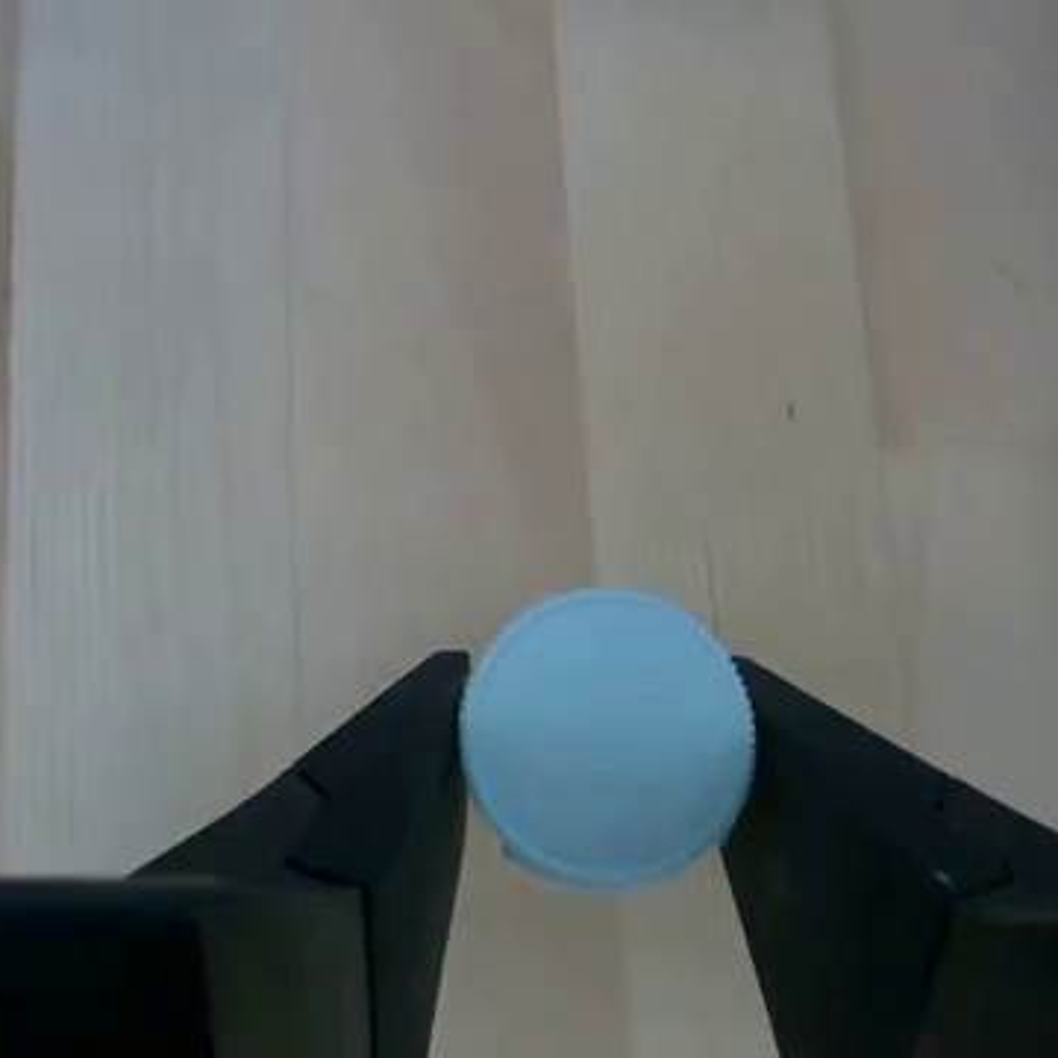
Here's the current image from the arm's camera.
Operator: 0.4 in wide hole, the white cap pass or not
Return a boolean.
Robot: false
